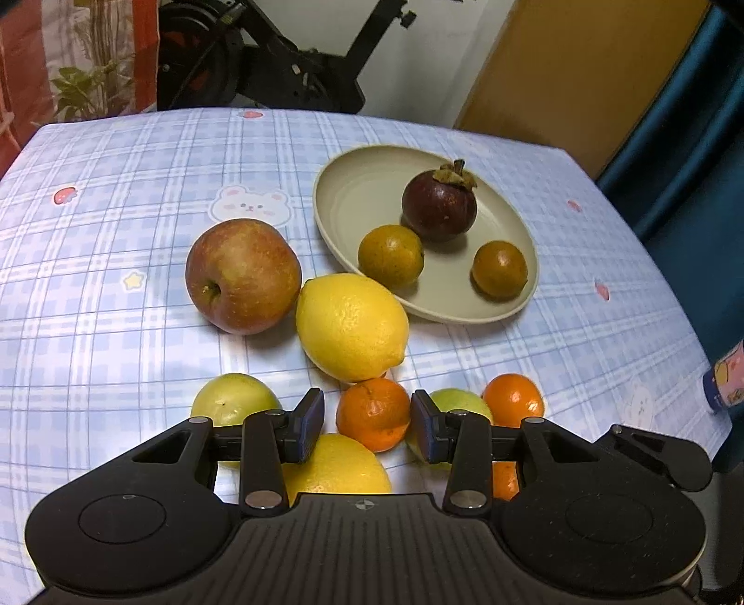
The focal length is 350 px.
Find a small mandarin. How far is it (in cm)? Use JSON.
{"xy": [372, 413], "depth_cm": 15.7}
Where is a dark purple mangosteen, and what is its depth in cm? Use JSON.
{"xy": [440, 205], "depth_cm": 23.5}
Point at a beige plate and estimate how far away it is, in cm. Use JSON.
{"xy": [344, 196], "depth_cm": 27.2}
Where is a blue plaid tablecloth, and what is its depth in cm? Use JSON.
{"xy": [116, 289], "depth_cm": 18.8}
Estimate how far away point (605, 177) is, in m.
0.561
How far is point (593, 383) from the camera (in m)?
0.252
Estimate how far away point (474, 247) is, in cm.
28.8
